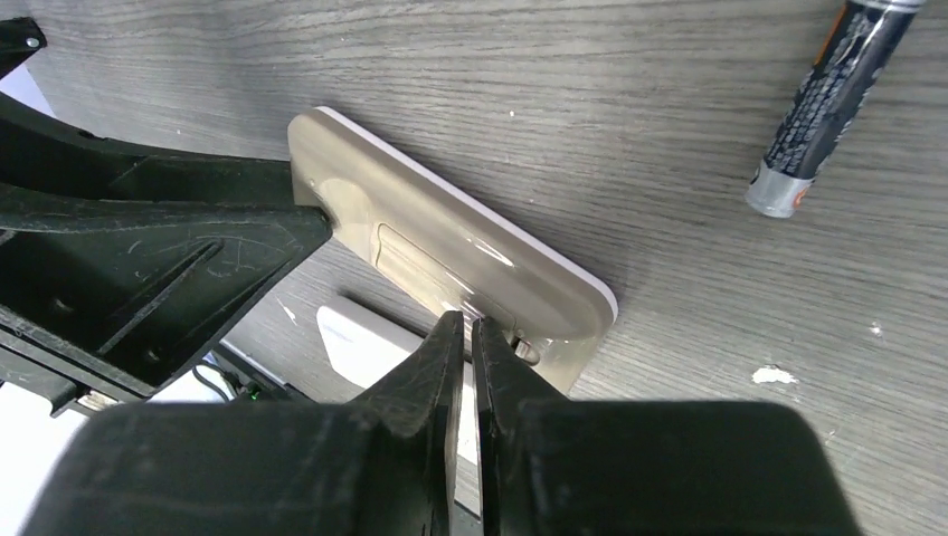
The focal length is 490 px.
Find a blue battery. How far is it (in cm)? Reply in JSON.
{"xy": [841, 72], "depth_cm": 7.8}
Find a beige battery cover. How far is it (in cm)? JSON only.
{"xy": [458, 257], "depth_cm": 14.6}
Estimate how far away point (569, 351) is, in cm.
13.7
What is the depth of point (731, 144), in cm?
10.2
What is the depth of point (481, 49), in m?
0.128
